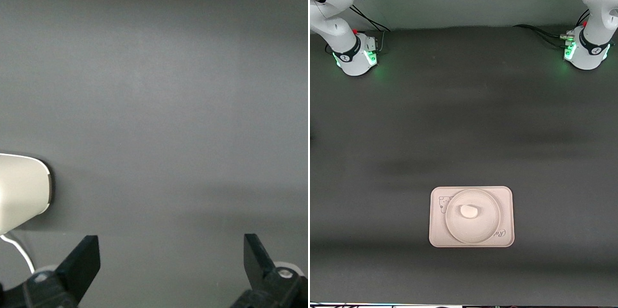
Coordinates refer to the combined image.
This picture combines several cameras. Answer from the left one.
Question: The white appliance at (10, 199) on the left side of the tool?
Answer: yes

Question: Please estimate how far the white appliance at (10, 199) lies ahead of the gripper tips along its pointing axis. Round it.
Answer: 28 cm from the fingertips.

